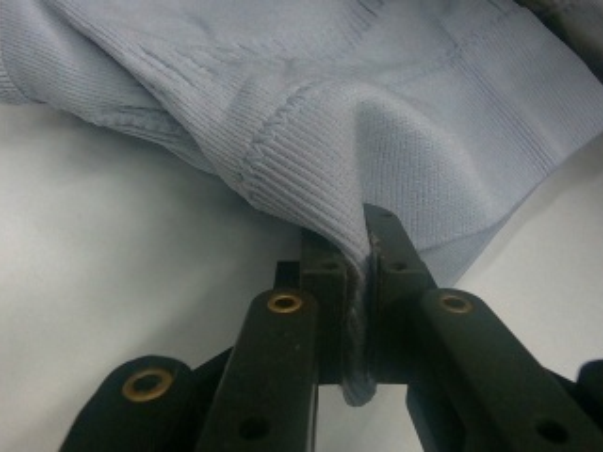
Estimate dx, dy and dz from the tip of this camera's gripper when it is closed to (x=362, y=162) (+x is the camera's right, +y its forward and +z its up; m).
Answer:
(0.007, 0.006, 0.026)

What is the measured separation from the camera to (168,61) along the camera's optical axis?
10.1 centimetres

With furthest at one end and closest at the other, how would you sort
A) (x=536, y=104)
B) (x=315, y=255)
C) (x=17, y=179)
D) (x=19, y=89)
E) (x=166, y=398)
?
(x=536, y=104) > (x=17, y=179) > (x=19, y=89) > (x=315, y=255) > (x=166, y=398)

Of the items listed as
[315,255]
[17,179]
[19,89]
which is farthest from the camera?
[17,179]

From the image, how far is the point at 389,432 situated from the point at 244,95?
0.336 feet

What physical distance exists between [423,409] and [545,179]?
0.452 ft

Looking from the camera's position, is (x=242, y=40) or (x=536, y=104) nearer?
(x=242, y=40)

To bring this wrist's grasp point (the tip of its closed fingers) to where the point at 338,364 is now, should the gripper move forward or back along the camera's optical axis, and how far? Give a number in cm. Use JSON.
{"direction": "back", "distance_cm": 3.2}

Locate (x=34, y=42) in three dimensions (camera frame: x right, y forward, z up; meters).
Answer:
(-0.065, 0.100, 0.045)

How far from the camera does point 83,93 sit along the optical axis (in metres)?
0.105

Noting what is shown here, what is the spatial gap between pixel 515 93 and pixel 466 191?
67 millimetres

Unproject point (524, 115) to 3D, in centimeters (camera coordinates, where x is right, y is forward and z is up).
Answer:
(9.0, 16.2, 4.4)

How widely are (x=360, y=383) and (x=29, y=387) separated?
91 mm

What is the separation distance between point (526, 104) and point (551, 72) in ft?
0.068

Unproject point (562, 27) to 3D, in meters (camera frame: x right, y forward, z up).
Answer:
(0.130, 0.199, 0.099)

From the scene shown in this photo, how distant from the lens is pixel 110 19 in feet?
0.336

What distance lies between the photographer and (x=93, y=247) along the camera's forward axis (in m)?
0.131

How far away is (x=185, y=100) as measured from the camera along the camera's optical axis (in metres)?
0.098

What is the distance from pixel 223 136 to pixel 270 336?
0.051m

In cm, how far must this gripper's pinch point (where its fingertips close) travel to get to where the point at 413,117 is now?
4.4

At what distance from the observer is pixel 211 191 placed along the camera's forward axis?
14.6 centimetres

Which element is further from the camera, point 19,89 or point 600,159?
point 600,159

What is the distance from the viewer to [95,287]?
125mm

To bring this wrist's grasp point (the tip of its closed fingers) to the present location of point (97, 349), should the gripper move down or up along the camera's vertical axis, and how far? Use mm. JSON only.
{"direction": "down", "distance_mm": 28}

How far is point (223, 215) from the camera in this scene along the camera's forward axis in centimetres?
14.2

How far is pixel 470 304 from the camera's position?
7.2 centimetres
